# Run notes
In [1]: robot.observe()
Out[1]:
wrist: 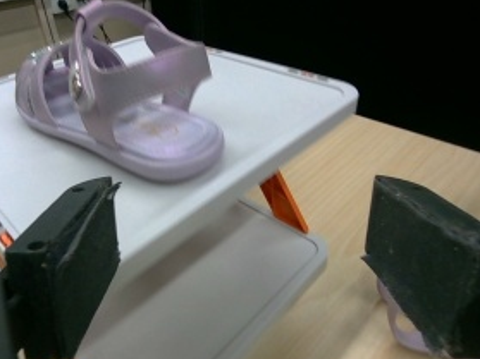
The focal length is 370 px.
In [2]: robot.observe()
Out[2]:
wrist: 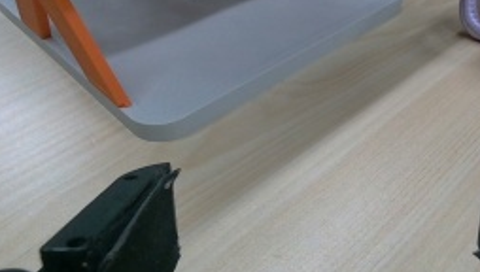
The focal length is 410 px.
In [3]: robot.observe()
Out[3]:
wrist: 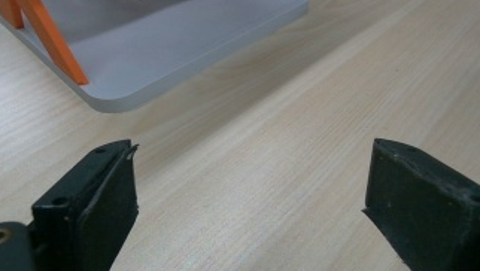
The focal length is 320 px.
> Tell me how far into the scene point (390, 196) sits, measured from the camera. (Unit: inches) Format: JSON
{"answer_in": 3.5}
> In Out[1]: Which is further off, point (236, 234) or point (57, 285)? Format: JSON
{"answer": "point (236, 234)"}
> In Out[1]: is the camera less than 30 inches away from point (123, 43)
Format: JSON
{"answer": true}
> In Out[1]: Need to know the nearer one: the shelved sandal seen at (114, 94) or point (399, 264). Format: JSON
{"answer": "point (399, 264)"}
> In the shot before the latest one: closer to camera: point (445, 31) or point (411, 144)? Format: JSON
{"answer": "point (411, 144)"}
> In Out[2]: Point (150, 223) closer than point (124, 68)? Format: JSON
{"answer": true}
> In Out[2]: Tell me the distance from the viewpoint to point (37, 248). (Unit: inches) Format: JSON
{"answer_in": 7.2}
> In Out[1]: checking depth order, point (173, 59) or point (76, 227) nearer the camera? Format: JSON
{"answer": "point (76, 227)"}
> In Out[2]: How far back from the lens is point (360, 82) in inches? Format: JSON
{"answer_in": 9.9}
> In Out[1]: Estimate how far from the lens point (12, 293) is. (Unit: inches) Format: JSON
{"answer_in": 2.5}
